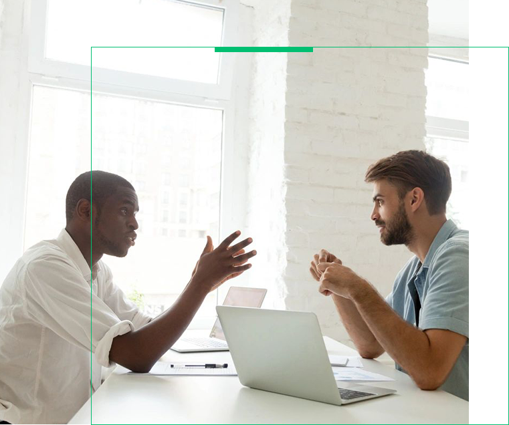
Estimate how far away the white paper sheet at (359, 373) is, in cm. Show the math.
Opposite edges: (334, 376), (393, 378)
Real size ~ 14.7 cm
Size in the image = sqrt((393 - 334)**2 + (378 - 376)**2) = 59 px
Focal length ~ 540 px
Distance = focal length * real size / size in the image = 540 * 14.7 / 59 = 134.5 cm
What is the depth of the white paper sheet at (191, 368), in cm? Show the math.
Opposite edges: (151, 368), (235, 369)
Real size ~ 21.1 cm
Size in the image = sqrt((235 - 151)**2 + (369 - 368)**2) = 84 px
Distance = focal length * real size / size in the image = 540 * 21.1 / 84 = 135.6 cm
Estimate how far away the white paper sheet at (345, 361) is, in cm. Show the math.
Opposite edges: (329, 360), (361, 361)
Real size ~ 9.2 cm
Size in the image = sqrt((361 - 329)**2 + (361 - 360)**2) = 32 px
Distance = focal length * real size / size in the image = 540 * 9.2 / 32 = 155.2 cm
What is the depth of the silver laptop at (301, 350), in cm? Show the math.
Opposite edges: (231, 358), (395, 391)
Real size ~ 35.1 cm
Size in the image = sqrt((395 - 231)**2 + (391 - 358)**2) = 167 px
Distance = focal length * real size / size in the image = 540 * 35.1 / 167 = 113.5 cm
